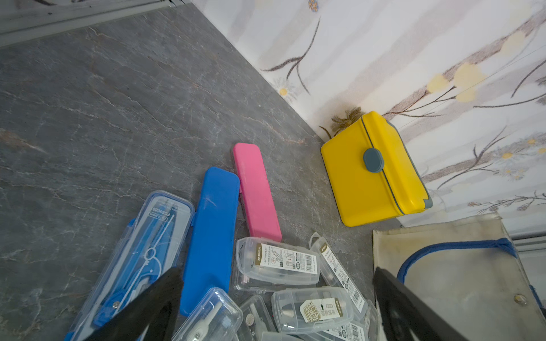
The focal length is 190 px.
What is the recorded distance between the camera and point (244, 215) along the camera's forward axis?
277 mm

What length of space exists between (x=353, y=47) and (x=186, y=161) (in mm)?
405

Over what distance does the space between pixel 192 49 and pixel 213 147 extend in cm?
18.5

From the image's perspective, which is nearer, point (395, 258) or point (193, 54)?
point (193, 54)

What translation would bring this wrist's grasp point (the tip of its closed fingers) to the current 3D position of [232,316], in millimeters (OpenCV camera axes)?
(-47, 95, 103)

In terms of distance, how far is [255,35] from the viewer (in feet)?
1.427

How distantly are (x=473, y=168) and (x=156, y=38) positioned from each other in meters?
0.787

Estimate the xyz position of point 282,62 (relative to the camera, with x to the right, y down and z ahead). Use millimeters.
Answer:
(12, -239, 461)

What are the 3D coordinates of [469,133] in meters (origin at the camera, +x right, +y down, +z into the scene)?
(0.475, -0.082, 0.471)

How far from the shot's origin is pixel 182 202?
0.718 feet

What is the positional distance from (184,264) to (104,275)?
66 millimetres

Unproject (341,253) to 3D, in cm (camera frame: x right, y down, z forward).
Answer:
(12.9, 16.1, 38.5)

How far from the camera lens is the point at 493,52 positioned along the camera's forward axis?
367mm

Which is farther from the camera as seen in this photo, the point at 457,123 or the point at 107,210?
the point at 457,123

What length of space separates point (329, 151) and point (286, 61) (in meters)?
0.226

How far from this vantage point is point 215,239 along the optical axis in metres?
0.223

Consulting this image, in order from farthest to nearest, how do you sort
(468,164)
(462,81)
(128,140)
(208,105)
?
1. (468,164)
2. (462,81)
3. (208,105)
4. (128,140)

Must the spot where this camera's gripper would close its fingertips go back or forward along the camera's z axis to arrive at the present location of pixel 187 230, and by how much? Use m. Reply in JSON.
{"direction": "forward", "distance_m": 0.117}

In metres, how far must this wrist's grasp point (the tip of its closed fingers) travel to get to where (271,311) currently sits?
0.173

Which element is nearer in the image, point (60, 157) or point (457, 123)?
point (60, 157)

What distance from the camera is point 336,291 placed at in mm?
276

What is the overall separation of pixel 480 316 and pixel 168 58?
58.7 cm

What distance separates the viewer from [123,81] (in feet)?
0.793

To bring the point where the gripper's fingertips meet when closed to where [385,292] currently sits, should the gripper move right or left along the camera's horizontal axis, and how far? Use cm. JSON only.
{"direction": "right", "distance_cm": 4.6}

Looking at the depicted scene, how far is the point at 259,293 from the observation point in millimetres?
232

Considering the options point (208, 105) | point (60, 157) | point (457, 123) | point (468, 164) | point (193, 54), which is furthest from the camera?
point (468, 164)

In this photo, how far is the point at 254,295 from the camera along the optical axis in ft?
0.753
